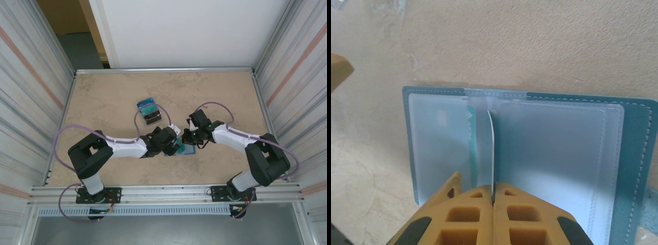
(1) What's the approach distance from the fingertips to the thin teal-green plastic credit card seen at (493, 164)?
[a] 0.01 m [b] 0.03 m
Solution: [b] 0.03 m
(2) Does the open teal-blue bifold card holder seen at (634, 153) lie closer than 0.11 m to the tips of the claw?
[a] Yes [b] No
Solution: [a] Yes
